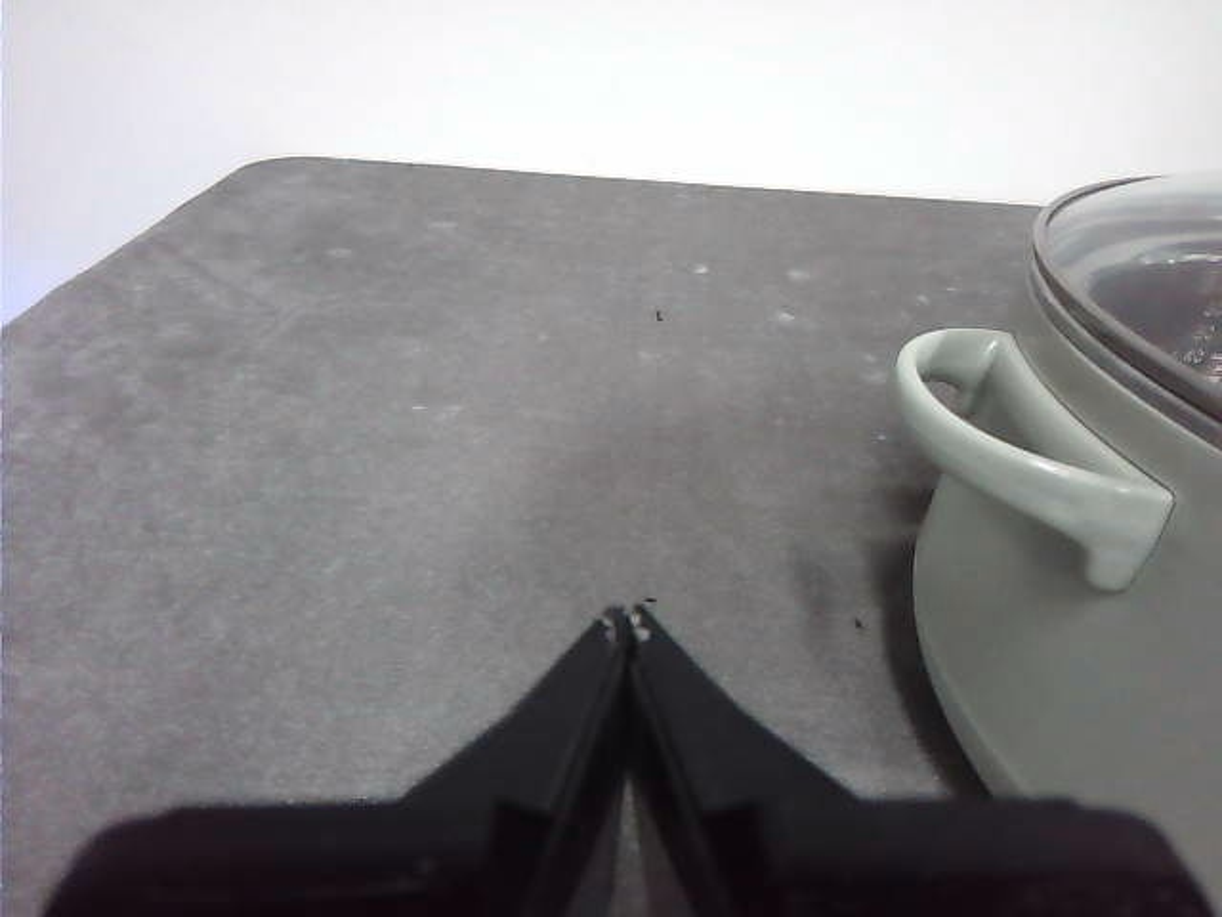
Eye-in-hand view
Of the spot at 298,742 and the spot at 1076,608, the spot at 298,742 is lower.
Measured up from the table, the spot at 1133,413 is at 12.7 cm.
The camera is 21.2 cm above the table.
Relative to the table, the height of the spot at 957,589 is 4.7 cm.
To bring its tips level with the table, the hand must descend 11.6 cm.
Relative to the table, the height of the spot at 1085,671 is 6.8 cm.
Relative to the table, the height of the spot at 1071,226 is 13.4 cm.
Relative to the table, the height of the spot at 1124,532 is 10.7 cm.
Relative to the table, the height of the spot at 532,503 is 0.0 cm.
